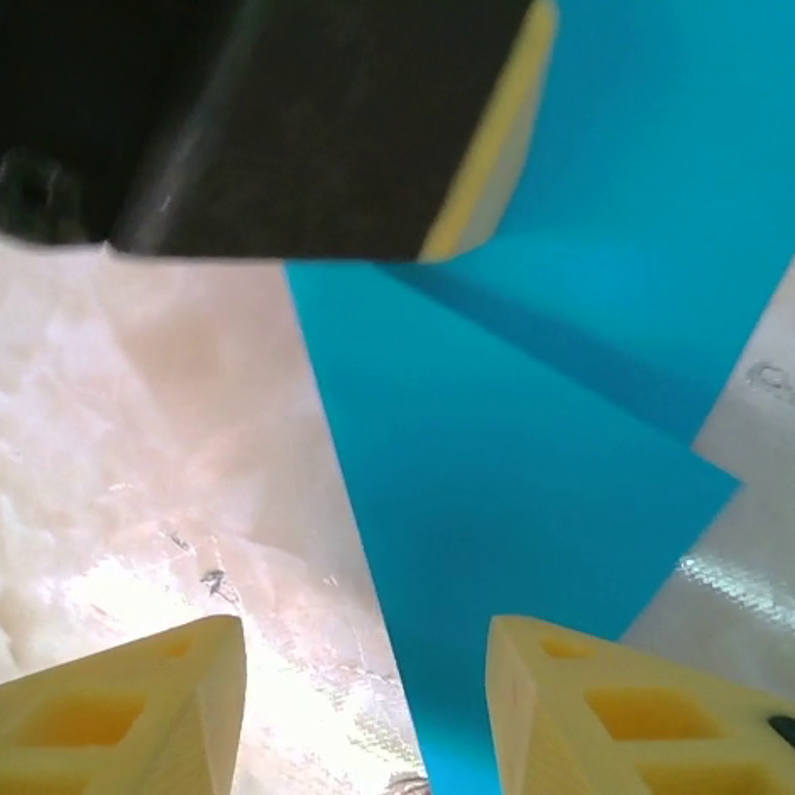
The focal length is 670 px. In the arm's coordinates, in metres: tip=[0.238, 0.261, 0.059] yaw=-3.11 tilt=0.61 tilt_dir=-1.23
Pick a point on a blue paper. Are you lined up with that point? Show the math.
Blue paper: pixel (508, 491)
Spot straight below the gripper: (416, 591)
Gap right in the image ≈ 0.020 m
Gap up in the image ≈ 0.021 m
Image right, in the arm's axes = (cos(yaw), sin(yaw)) = (cos(-3.11), sin(-3.11)) = (-1.000, -0.032)
Image up, in the arm's axes = (-sin(yaw), cos(yaw)) = (0.032, -1.000)
Move = gap right · image right + gap up · image up = 0.020 · (-1.000, -0.032) + 0.021 · (0.032, -1.000) = (-0.019, -0.022) m
Target = tip + move = (0.238, 0.261) + (-0.019, -0.022) = (0.219, 0.239) m
Length of the move = √((-0.019)² + (-0.022)²) = 0.029 m
Lined up (within 0.02 m)? 0.029 ≥ 0.02, so no
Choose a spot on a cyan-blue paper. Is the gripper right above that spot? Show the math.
Cyan-blue paper: pixel (520, 389)
Spot straight below the gripper: (416, 591)
Gap right in the image ≈ 0.022 m
Gap up in the image ≈ 0.043 m
Image right, in the arm's axes = (cos(yaw), sin(yaw)) = (cos(-3.11), sin(-3.11)) = (-1.000, -0.032)
Image up, in the arm's axes = (-sin(yaw), cos(yaw)) = (0.032, -1.000)
Move = gap right · image right + gap up · image up = 0.022 · (-1.000, -0.032) + 0.043 · (0.032, -1.000) = (-0.021, -0.044) m
Target = tip + move = (0.238, 0.261) + (-0.021, -0.044) = (0.217, 0.217) m
Length of the move = √((-0.021)² + (-0.044)²) = 0.049 m
Lined up (within 0.02 m)? 0.049 ≥ 0.02, so no
